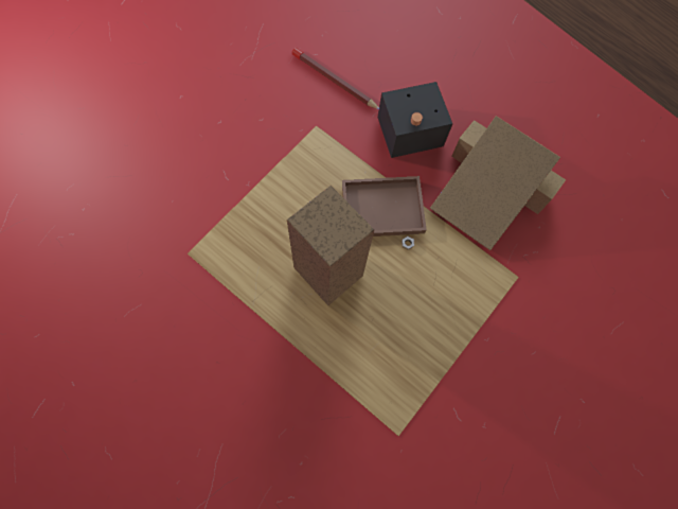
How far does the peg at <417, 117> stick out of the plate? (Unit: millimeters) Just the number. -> 8
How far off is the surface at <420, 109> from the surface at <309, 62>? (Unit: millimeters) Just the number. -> 171
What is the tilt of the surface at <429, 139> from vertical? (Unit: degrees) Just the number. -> 0
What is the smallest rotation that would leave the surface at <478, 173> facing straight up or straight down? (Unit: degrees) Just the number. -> 29
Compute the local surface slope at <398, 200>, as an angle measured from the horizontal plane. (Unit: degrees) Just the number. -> 0
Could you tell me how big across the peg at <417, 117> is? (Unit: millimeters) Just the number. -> 12
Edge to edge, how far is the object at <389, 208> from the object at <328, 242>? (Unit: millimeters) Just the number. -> 17
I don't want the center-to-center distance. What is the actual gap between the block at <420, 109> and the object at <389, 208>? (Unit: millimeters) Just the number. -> 34
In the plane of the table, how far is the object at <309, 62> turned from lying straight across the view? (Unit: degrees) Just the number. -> 38
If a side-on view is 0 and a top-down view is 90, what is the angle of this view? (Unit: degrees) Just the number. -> 70
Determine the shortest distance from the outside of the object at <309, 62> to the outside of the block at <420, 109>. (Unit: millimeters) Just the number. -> 7
